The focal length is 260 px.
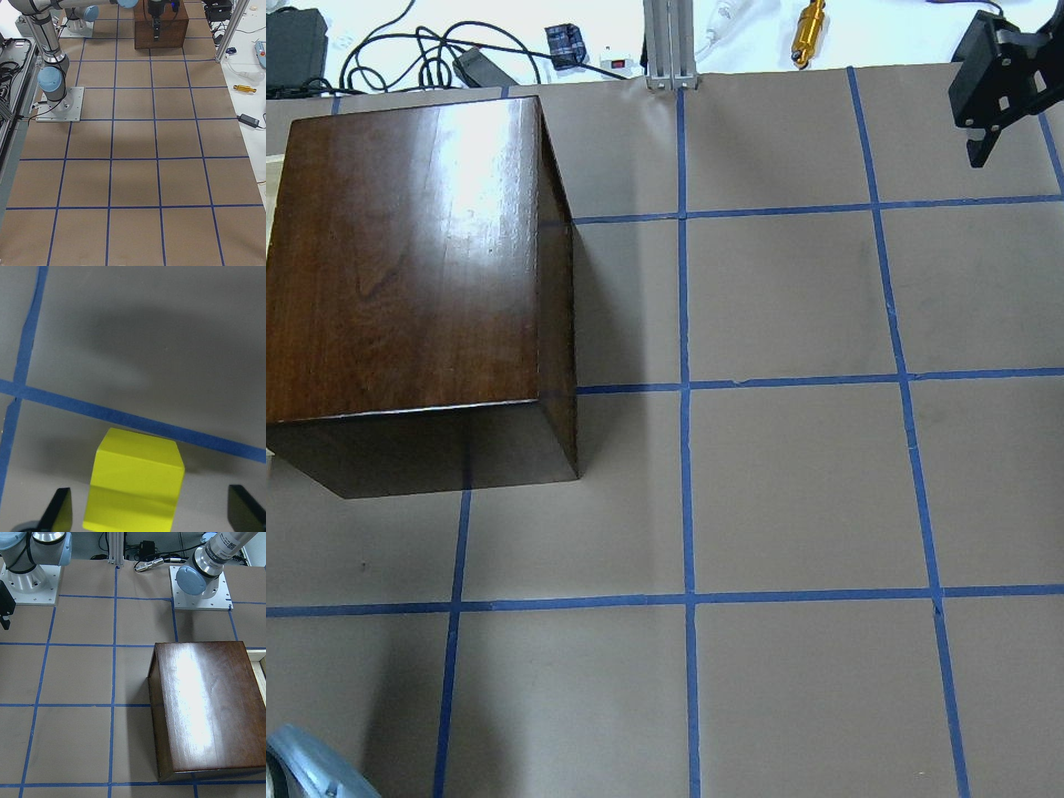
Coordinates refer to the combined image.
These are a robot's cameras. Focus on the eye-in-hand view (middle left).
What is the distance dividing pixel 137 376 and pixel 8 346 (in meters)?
0.097

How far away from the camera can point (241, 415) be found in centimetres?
18.4

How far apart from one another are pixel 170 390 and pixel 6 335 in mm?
126

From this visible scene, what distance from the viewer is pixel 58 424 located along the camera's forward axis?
0.192 metres

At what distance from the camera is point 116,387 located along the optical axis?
0.186m

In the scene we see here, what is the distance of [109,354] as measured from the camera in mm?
183

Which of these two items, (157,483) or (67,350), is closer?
(157,483)

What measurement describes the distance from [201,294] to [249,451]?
116 millimetres

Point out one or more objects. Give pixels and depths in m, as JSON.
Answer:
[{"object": "yellow block", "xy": [134, 485], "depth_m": 0.139}]

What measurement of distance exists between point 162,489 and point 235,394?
88mm

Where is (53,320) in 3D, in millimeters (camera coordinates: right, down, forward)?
(-57, -56, 182)

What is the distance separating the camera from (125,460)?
139mm

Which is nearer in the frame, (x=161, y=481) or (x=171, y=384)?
(x=161, y=481)

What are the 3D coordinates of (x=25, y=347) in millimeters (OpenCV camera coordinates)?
(-78, -37, 185)

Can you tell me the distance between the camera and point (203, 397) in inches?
7.22

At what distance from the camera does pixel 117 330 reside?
0.592 ft

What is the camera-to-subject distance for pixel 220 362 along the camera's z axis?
17.9 centimetres

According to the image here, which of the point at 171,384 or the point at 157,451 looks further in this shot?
the point at 171,384
